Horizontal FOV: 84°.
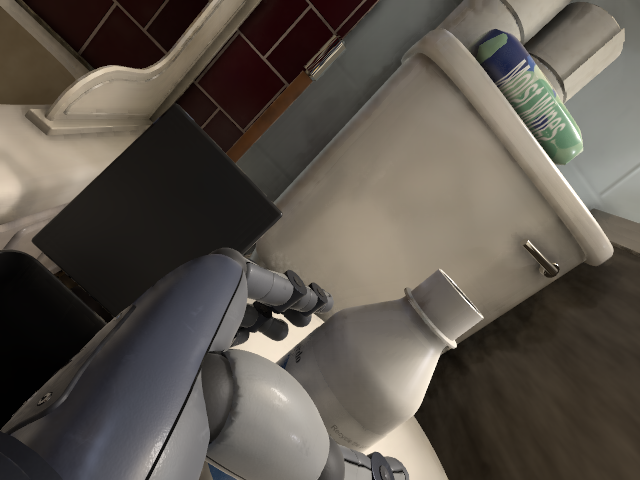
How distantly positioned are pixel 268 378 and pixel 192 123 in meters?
0.292

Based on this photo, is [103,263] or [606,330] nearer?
[103,263]

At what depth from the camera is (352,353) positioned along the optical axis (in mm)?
159

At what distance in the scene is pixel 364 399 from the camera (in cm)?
15.5

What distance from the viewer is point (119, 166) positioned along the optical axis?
325mm

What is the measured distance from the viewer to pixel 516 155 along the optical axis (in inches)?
18.54

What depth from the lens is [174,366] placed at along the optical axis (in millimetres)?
83

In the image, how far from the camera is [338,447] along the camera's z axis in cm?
11.6

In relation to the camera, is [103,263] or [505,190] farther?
[505,190]

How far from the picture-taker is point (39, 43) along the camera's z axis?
1.833ft

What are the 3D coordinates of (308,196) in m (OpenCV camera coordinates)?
(-0.017, -0.063, 0.518)

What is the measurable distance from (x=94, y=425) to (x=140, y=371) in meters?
0.013

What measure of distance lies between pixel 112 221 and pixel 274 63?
417 mm

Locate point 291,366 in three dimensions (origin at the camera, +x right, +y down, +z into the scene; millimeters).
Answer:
(-14, 63, 177)

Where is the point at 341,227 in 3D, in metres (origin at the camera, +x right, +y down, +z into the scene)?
(0.032, -0.018, 0.521)

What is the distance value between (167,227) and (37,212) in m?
0.174

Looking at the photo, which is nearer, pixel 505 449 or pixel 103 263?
pixel 103 263

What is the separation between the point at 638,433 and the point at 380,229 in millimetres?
377

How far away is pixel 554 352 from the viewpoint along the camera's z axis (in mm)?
544

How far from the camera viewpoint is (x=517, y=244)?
522 mm

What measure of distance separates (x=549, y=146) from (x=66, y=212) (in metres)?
0.560

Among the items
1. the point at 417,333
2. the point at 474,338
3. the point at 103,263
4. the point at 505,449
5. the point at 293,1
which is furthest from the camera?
the point at 474,338

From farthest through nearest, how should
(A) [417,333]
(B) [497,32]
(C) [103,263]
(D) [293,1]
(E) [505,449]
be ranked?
(D) [293,1]
(E) [505,449]
(B) [497,32]
(C) [103,263]
(A) [417,333]
